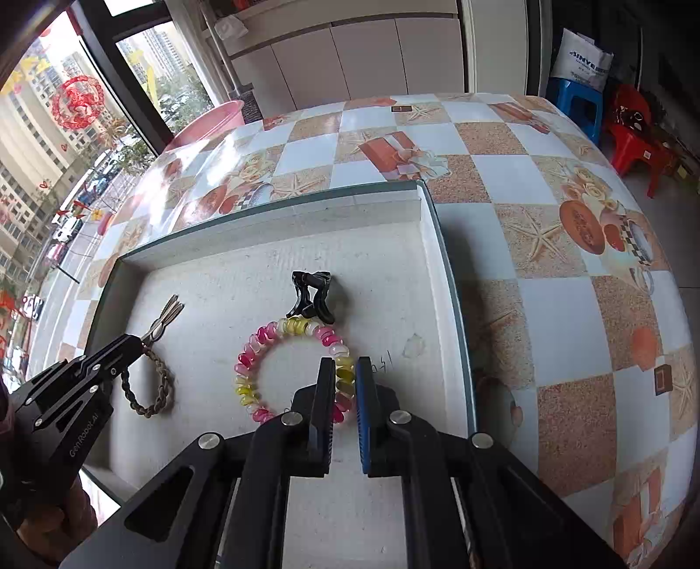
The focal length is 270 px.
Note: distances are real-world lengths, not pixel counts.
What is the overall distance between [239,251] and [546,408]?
0.229m

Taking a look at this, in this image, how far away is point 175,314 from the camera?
184 mm

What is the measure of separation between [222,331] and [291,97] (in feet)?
4.613

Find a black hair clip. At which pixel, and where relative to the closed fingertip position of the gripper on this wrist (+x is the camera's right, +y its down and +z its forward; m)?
[311,298], offset (-0.019, -0.037, 0.027)

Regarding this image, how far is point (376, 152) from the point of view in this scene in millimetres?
224

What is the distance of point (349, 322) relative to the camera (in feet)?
0.488

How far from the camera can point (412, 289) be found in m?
0.150

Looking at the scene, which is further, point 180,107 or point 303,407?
point 180,107

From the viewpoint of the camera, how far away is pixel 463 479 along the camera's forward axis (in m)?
0.057

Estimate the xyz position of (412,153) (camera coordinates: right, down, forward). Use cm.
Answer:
(6.3, -13.1, 21.3)

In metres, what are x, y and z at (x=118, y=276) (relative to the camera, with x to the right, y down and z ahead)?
(-0.227, -0.023, 0.202)

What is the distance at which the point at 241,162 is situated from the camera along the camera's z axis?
0.917 feet

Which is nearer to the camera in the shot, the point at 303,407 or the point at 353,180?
the point at 303,407

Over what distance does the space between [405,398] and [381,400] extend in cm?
4.0

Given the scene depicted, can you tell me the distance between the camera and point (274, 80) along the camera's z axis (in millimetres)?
975

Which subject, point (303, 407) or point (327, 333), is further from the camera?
point (327, 333)

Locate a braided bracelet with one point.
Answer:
[151,385]

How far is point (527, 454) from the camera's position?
95mm

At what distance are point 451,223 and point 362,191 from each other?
6.5cm
